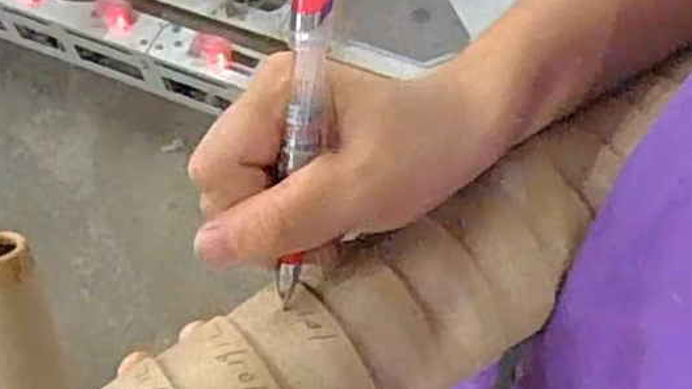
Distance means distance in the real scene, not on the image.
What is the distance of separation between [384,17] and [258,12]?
0.739ft

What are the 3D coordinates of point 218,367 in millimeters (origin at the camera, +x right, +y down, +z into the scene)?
(-42, 56, 264)

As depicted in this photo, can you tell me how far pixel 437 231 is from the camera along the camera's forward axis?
29.4cm

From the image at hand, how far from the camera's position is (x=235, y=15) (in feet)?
3.93

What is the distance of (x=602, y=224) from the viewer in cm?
29.6

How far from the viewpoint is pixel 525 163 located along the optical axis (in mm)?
320

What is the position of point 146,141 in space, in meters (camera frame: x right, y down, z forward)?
(-0.380, -0.103, 1.498)

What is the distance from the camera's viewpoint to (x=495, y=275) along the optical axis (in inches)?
11.68

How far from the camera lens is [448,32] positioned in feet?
4.38

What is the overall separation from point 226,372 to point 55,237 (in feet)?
3.95

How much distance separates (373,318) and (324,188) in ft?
0.18

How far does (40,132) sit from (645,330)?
145.3 centimetres

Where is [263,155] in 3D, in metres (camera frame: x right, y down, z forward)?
(-0.027, -0.013, 0.258)

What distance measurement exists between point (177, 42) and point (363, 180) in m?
0.99

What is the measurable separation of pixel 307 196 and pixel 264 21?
994 millimetres

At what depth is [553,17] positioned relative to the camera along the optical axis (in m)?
0.32

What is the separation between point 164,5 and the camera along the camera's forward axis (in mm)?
1214

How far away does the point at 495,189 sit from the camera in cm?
30.6
